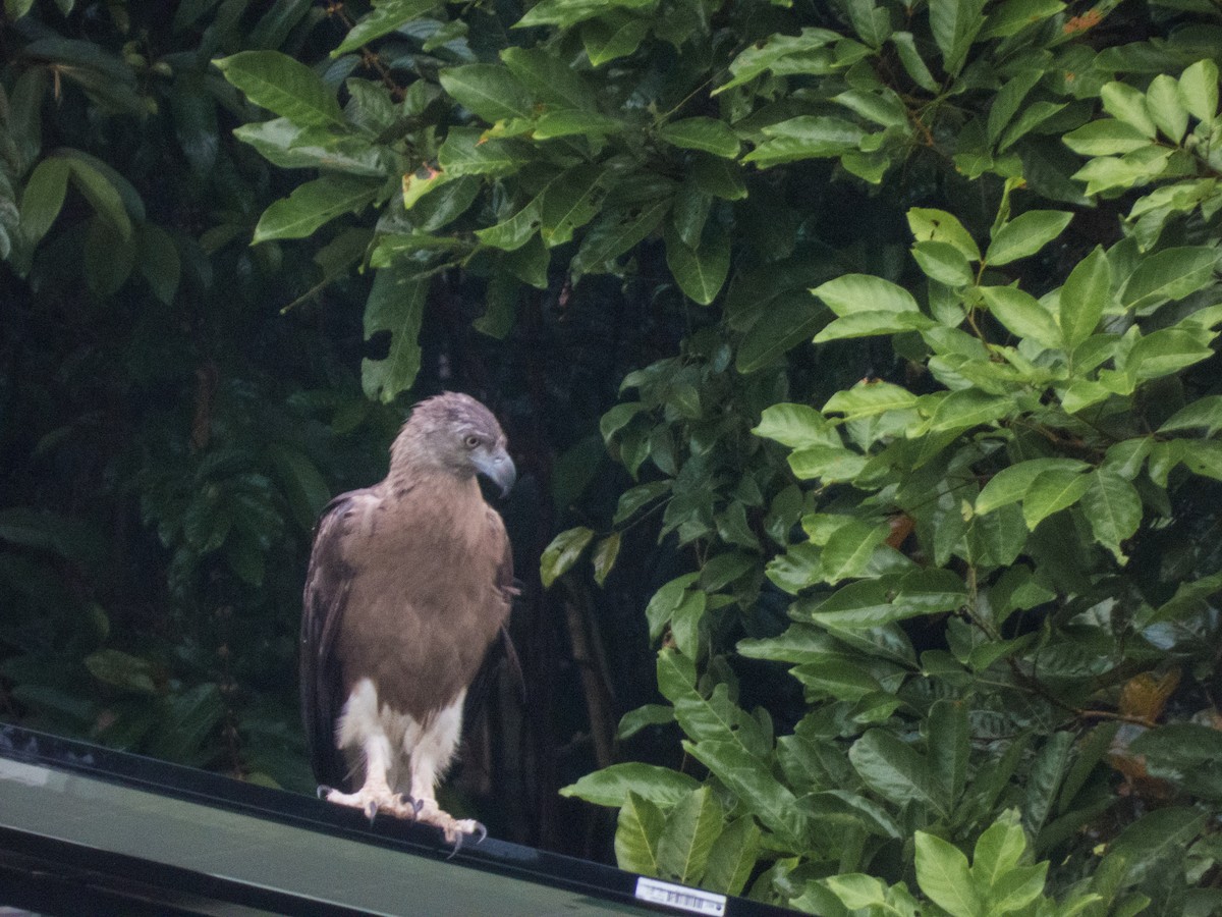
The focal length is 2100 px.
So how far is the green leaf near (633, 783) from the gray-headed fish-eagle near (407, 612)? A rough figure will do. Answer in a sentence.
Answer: Measured point to point, the green leaf near (633, 783) and the gray-headed fish-eagle near (407, 612) are 0.5 meters apart.
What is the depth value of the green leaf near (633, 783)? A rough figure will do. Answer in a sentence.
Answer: Looking through the camera, the green leaf near (633, 783) is about 2.4 meters away.
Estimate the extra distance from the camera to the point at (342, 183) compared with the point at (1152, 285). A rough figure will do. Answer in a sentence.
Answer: Measured from the camera, the point at (342, 183) sits behind the point at (1152, 285) by 0.5 meters.
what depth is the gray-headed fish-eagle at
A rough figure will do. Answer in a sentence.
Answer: Relative to the camera, the gray-headed fish-eagle sits at a depth of 2.8 meters.
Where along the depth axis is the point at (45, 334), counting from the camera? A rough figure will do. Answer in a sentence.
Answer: The point at (45, 334) lies at roughly 3.0 meters from the camera.
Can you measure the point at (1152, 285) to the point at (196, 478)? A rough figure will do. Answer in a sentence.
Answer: A straight line from the point at (1152, 285) to the point at (196, 478) would be 1.4 meters long.
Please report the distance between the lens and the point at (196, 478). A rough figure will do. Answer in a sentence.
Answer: The distance from the camera to the point at (196, 478) is 2.9 meters.
